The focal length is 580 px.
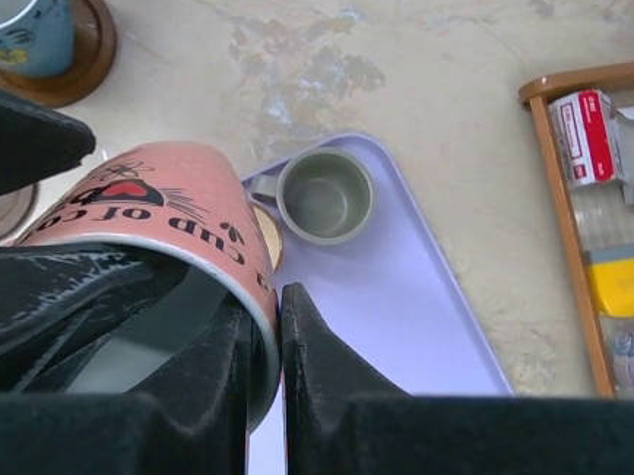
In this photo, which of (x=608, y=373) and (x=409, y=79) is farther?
(x=409, y=79)

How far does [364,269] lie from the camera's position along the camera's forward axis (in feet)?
1.44

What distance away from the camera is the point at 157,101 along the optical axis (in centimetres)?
44.0

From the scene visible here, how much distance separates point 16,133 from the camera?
0.13 metres

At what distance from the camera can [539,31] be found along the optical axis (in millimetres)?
484

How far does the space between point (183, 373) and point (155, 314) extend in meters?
0.08

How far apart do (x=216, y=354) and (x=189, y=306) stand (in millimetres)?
74

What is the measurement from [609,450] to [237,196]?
0.13m

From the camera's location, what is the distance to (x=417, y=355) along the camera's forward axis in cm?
43.6

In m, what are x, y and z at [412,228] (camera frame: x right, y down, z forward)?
(0.072, -0.007, 0.448)

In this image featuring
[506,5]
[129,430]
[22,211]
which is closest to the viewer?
[129,430]

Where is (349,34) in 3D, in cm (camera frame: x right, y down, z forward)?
(2.6, -16.4, 46.5)

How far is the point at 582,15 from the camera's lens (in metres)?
0.49

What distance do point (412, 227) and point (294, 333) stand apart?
13.82 inches

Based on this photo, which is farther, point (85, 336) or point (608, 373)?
point (608, 373)

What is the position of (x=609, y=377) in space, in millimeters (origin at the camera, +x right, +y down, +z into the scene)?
(208, 100, 424)

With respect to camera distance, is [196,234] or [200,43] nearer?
[196,234]

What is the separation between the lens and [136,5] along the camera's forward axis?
0.45m

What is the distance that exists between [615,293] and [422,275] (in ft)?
0.46

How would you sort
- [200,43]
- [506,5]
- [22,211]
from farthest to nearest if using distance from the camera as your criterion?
[506,5] → [200,43] → [22,211]

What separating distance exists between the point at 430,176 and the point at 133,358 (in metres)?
0.34

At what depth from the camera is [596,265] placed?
43.7 centimetres

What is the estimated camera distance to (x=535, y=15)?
48.5 centimetres
